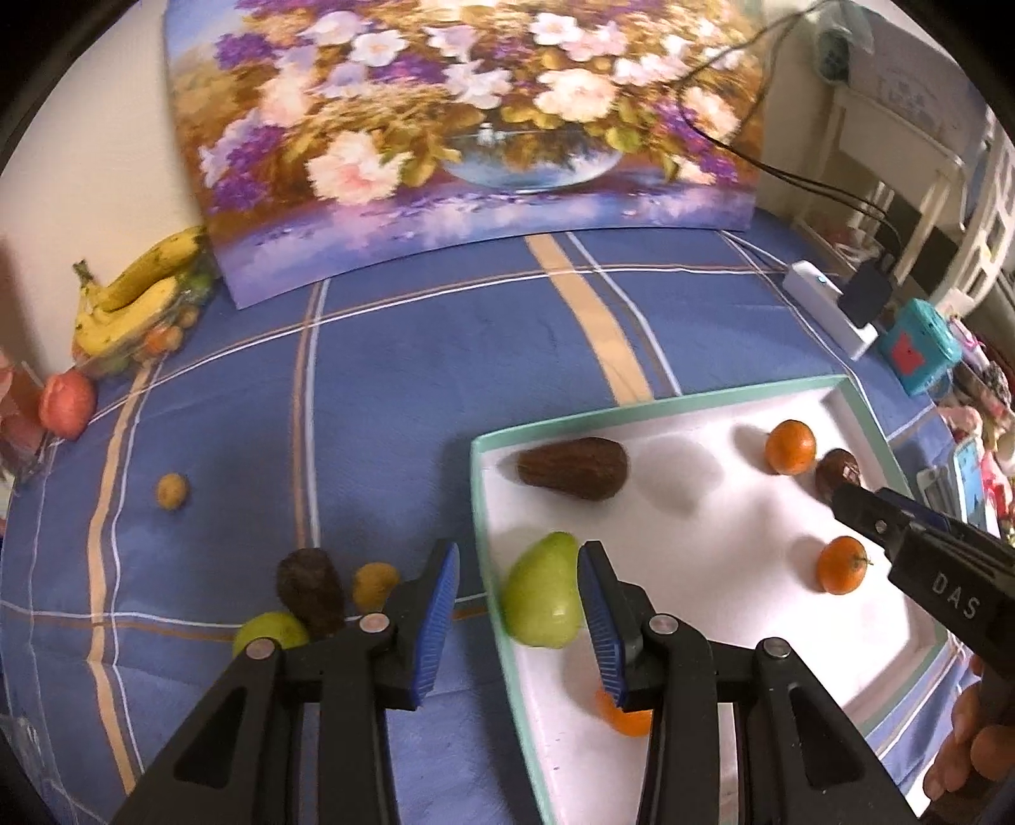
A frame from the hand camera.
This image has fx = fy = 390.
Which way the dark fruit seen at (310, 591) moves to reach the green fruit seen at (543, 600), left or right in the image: right.
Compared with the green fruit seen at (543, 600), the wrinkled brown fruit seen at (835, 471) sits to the right in the photo.
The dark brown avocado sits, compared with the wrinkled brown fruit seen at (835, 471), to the left in the photo.
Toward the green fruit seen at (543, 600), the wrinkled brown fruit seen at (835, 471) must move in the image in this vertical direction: down.
